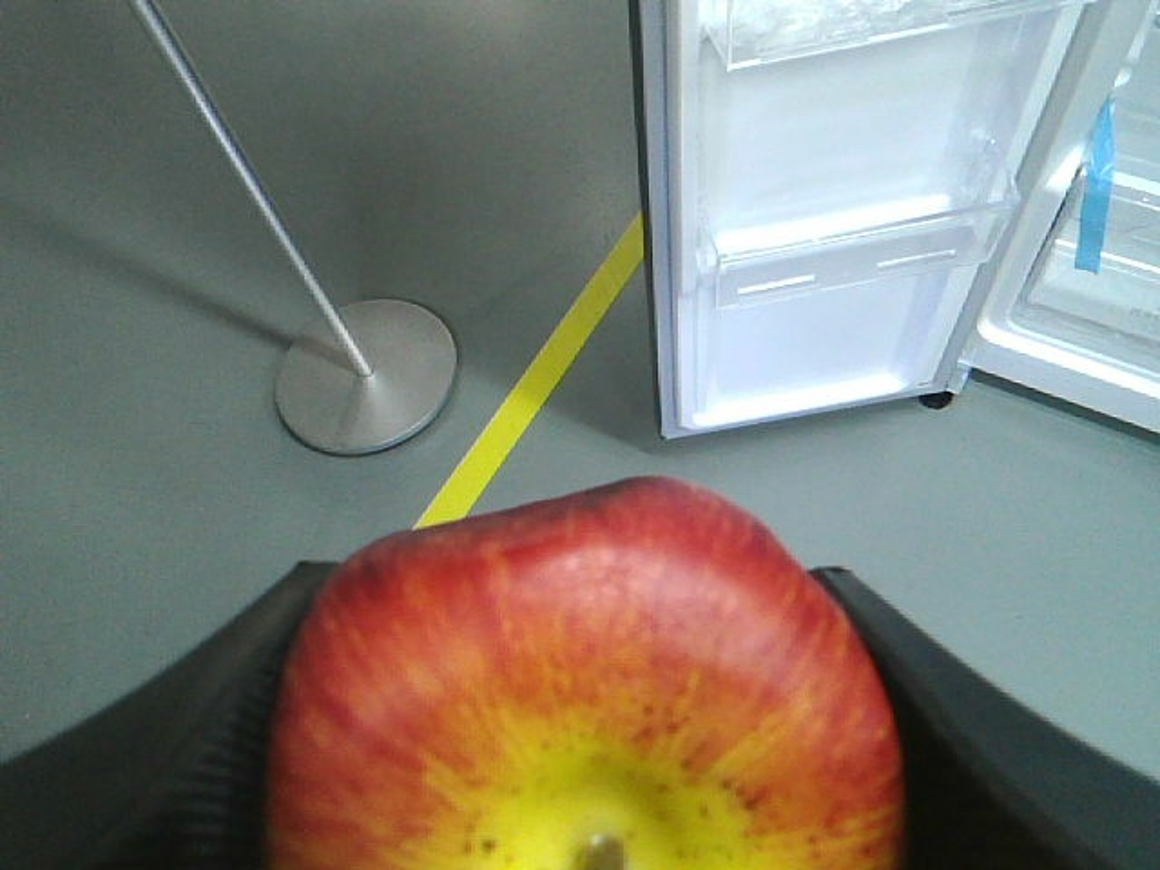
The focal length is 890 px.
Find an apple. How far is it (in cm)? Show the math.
Location: (602, 678)
Endpoints: (283, 674), (876, 674)
Size in the image = 876 - 283 = 593 px
Physical size ~ 6.0 cm
Depth = focal length * physical size / size in the image = 890 * 6.0 / 593 = 9.0 cm
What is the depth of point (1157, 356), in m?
1.10
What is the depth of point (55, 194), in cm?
174.5
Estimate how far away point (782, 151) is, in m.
0.81
